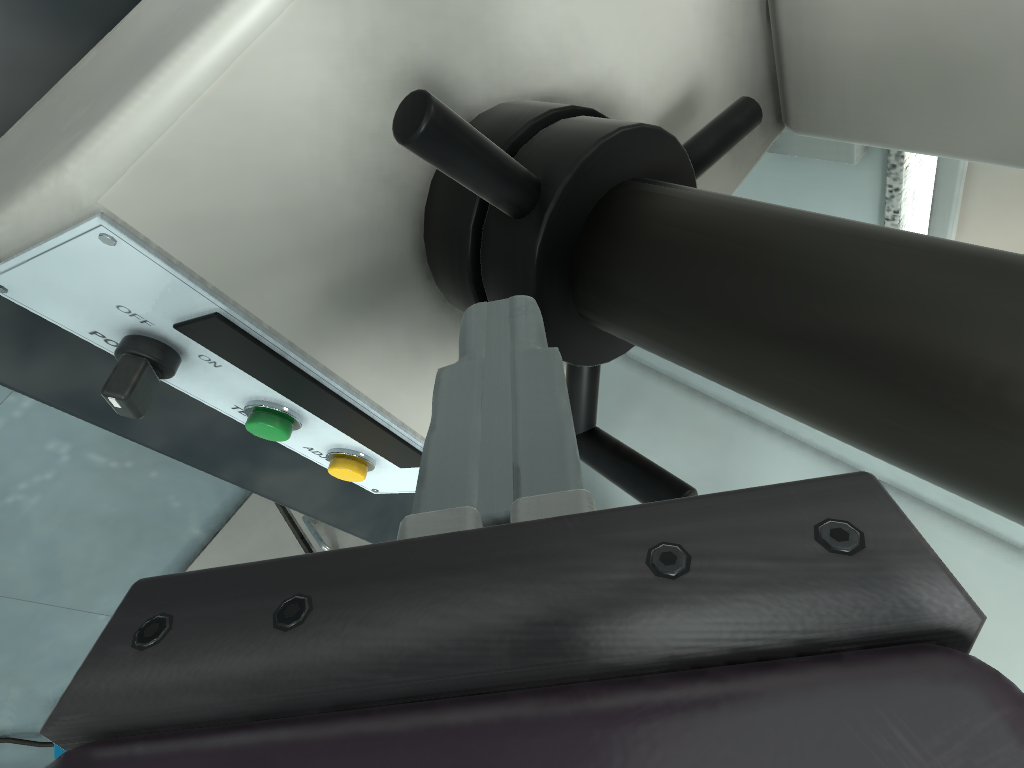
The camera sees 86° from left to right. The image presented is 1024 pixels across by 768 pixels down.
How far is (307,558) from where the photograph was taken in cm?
7.0

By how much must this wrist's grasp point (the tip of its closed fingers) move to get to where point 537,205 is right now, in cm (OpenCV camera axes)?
(0.8, -4.2, 1.1)

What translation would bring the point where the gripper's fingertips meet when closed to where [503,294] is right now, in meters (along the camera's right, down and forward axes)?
(-0.002, -0.019, 0.030)

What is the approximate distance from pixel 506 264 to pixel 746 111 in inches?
4.64

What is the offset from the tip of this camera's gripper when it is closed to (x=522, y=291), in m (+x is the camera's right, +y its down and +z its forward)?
(0.004, -0.018, 0.021)

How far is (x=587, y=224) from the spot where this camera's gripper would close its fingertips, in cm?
4.9

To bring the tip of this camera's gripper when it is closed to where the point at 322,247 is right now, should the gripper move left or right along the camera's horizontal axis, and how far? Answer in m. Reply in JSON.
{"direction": "left", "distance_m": 0.062}

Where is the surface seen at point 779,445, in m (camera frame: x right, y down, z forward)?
(0.724, 0.166, 1.491)

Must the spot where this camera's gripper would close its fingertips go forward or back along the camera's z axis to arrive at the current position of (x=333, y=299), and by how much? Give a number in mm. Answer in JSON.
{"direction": "forward", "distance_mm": 41}

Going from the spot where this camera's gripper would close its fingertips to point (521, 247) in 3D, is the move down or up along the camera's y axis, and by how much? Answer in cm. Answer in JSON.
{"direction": "up", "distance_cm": 3.0}

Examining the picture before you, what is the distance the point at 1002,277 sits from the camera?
106mm

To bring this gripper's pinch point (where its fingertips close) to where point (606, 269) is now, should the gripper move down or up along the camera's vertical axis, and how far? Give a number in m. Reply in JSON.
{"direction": "up", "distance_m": 0.023}

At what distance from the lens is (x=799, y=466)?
4.726 ft

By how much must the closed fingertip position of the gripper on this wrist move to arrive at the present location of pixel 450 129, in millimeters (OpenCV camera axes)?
(-14, -51, -19)

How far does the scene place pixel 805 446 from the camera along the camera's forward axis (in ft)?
4.785

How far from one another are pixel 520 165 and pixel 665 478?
0.395 feet

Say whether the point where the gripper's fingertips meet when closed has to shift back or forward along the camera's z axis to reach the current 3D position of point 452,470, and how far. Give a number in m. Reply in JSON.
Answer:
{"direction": "back", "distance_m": 0.061}

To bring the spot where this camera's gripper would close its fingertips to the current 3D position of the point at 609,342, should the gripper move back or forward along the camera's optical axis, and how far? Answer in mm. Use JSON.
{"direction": "forward", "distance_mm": 53}

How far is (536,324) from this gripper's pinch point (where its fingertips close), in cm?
2.4

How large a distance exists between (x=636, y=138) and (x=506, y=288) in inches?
2.41
